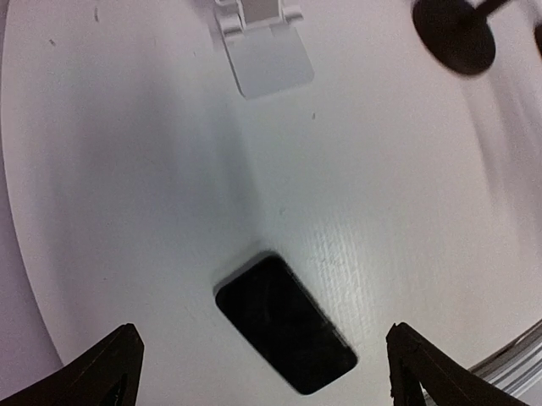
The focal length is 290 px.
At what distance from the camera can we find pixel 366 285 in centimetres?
25.3

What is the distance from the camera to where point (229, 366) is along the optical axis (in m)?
0.250

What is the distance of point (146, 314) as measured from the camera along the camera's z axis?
247 millimetres

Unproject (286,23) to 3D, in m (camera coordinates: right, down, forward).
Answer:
(0.023, -0.171, 0.246)

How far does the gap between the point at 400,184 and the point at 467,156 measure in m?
0.095

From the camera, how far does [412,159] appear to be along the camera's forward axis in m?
0.253

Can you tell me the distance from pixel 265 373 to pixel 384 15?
395mm

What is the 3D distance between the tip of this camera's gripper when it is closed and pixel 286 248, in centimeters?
15.9

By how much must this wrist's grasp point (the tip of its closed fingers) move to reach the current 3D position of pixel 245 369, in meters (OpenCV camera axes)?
(-0.018, 0.117, 0.157)

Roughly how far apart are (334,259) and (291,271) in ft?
0.132

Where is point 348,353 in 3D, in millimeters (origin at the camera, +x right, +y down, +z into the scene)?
(85, 155, 251)

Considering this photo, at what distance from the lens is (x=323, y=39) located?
249 mm

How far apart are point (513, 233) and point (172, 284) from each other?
0.393m

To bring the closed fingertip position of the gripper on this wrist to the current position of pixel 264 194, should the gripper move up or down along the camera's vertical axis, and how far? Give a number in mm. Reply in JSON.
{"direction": "up", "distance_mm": 56}

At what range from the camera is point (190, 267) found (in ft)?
0.815

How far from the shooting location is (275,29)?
0.244 m

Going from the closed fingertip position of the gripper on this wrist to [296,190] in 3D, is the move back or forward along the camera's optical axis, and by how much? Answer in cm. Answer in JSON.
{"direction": "forward", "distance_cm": 15.7}

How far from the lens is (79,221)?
0.245 meters

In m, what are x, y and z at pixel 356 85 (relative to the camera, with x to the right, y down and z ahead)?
(0.089, -0.108, 0.251)

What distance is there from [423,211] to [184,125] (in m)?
0.243

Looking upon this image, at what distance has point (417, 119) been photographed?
9.96 inches

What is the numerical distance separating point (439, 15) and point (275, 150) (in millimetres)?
252
